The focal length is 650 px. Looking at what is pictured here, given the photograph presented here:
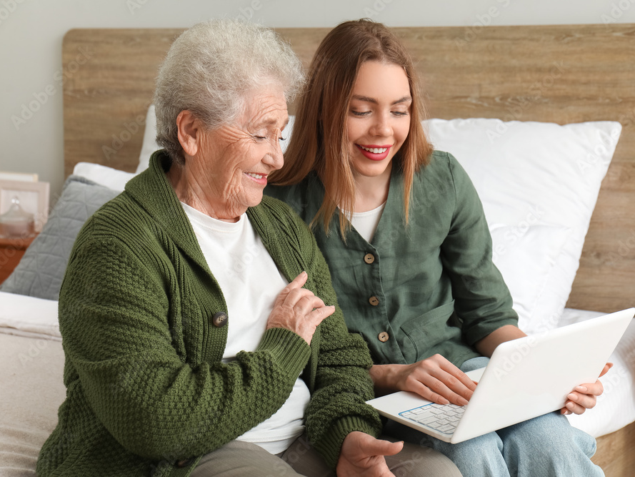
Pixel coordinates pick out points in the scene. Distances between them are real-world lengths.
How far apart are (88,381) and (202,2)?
1.86 m

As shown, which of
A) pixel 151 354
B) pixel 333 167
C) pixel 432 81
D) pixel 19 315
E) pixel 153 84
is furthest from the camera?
pixel 153 84

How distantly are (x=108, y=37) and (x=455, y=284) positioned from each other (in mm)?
1832

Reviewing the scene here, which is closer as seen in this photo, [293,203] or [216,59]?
[216,59]

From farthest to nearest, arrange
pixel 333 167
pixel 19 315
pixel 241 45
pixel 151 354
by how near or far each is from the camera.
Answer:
pixel 19 315, pixel 333 167, pixel 241 45, pixel 151 354

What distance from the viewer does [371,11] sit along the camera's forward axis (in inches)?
84.1

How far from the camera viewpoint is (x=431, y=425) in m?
1.00

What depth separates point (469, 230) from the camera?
1391 mm

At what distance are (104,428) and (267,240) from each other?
1.35 feet

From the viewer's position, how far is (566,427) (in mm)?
1085

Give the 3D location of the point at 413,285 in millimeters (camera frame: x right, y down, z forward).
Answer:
(204, 100, 1377)

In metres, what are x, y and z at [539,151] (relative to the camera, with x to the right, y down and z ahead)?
(0.61, -0.24, 1.79)

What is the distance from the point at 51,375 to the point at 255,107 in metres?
0.82

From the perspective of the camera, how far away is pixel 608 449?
4.97ft

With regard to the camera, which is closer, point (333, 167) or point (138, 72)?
point (333, 167)

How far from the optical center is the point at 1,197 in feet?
9.05

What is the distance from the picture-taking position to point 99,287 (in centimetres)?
93

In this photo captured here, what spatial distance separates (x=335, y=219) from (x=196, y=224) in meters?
0.35

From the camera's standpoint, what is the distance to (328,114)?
1304 millimetres

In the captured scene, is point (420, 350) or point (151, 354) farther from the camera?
point (420, 350)

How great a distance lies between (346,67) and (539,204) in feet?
2.53

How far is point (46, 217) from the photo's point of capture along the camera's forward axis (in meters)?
2.71

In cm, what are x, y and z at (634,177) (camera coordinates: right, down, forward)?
(90, -17, 183)
